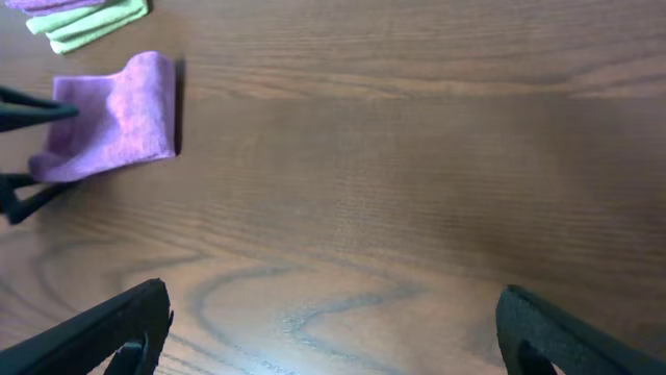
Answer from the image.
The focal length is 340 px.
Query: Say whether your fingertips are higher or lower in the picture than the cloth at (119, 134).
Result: Lower
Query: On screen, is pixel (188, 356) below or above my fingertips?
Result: Below
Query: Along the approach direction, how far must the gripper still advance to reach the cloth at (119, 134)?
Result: Around 279 millimeters
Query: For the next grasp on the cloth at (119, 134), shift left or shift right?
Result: Left
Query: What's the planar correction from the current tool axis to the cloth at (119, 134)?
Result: 230 millimeters left, 29 millimeters down
